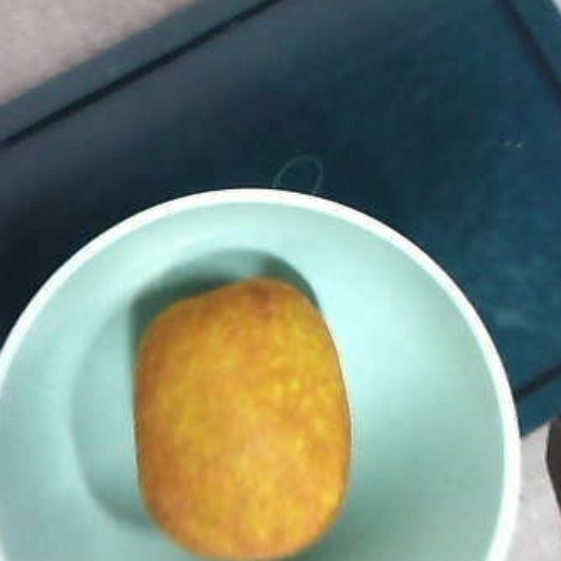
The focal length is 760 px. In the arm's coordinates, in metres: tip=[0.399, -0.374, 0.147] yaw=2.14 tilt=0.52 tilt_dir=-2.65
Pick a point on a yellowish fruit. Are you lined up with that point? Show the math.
Yellowish fruit: at (240, 416)
Spot straight below the gripper: (261, 419)
Offset right in the image ≈ -0.005 m
Offset up in the image ≈ 0.001 m
Image right, in the arm's axes = (cos(yaw), sin(yaw)) = (cos(2.14), sin(2.14)) = (-0.539, 0.842)
Image up, in the arm's axes = (-sin(yaw), cos(yaw)) = (-0.842, -0.539)
Move = offset right × image right + offset up × image up = -0.005 × (-0.539, 0.842) + 0.001 × (-0.842, -0.539) = (0.002, -0.005) m
Goal = tip + move = (0.399, -0.374) + (0.002, -0.005) = (0.401, -0.379) m
Length of the move = √(0.002² + (-0.005)²) = 0.005 m
Lined up (within 0.02 m)? 0.005 < 0.02, so yes
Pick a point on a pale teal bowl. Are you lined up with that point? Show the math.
Pale teal bowl: at (445, 406)
Spot straight below the gripper: (261, 419)
Offset right in the image ≈ 0.047 m
Offset up in the image ≈ 0.002 m
Image right, in the arm's axes = (cos(yaw), sin(yaw)) = (cos(2.14), sin(2.14)) = (-0.539, 0.842)
Image up, in the arm's axes = (-sin(yaw), cos(yaw)) = (-0.842, -0.539)
Move = offset right × image right + offset up × image up = 0.047 × (-0.539, 0.842) + 0.002 × (-0.842, -0.539) = (-0.027, 0.038) m
Goal = tip + move = (0.399, -0.374) + (-0.027, 0.038) = (0.372, -0.336) m
Length of the move = √((-0.027)² + 0.038²) = 0.047 m
Lined up (within 0.02 m)? 0.047 ≥ 0.02, so no
